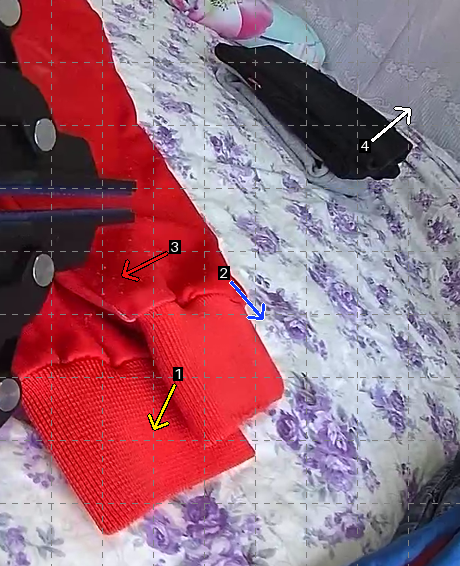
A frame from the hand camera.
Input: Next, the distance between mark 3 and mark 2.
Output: 4.6 inches
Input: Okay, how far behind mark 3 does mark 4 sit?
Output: 24.7 inches
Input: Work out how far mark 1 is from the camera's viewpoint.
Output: 5.0 inches
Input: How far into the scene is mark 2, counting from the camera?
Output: 9.3 inches
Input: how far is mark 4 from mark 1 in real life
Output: 34.3 inches
